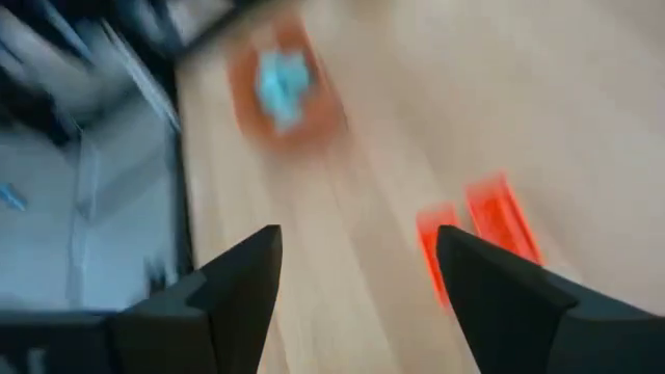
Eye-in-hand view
**What's the fingertip-to-target distance if the target is the orange tray at pixel (500, 222)?**
around 6.6 in

